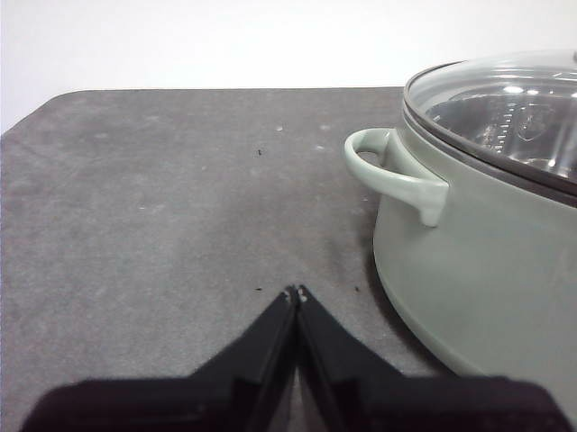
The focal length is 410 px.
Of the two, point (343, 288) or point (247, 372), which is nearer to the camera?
point (247, 372)

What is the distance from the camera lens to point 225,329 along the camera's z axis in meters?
0.27

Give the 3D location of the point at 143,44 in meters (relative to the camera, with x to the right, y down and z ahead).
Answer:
(-0.254, -0.289, 0.690)

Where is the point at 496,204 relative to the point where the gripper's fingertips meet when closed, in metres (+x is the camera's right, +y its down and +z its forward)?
(0.085, -0.032, 0.041)

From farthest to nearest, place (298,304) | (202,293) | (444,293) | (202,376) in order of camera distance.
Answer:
(202,293)
(444,293)
(298,304)
(202,376)

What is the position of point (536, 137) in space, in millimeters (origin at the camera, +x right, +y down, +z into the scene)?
(189, -62, 323)

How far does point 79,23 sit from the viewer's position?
664mm

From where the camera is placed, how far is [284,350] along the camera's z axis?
100 mm

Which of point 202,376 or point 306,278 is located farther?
point 306,278

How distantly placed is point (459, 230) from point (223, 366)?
0.15 meters

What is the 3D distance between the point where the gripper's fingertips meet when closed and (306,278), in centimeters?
18.4

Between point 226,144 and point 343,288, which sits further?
point 226,144

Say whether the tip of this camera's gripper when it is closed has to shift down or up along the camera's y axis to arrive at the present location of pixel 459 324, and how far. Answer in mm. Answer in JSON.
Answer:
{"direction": "down", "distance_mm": 29}

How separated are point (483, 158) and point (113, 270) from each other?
0.902 ft

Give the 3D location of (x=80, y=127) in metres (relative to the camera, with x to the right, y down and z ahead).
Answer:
(-0.301, -0.126, 0.578)

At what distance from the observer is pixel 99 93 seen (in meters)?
0.72

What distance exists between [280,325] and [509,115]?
0.29m

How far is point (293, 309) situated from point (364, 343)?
0.17m

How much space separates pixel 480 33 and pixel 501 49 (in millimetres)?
53

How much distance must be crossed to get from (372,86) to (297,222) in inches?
18.24

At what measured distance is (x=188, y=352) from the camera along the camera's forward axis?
0.26 metres

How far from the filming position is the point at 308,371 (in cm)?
9.8

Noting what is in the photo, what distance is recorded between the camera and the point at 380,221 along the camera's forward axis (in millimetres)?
275

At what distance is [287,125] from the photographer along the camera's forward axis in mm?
588

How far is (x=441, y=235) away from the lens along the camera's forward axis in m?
0.20

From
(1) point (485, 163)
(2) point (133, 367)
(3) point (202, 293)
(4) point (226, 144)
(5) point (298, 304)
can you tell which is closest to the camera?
(5) point (298, 304)

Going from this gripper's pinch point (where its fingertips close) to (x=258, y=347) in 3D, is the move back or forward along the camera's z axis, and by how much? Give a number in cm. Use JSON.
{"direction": "back", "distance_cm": 4.3}
